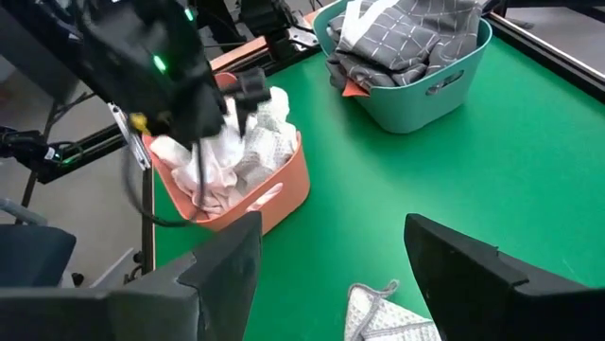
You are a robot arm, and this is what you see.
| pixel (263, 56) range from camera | 74 cm |
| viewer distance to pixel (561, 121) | 44 cm |
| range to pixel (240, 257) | 8 cm |
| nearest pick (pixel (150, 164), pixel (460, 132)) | pixel (460, 132) |
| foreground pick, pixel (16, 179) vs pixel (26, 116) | pixel (16, 179) |
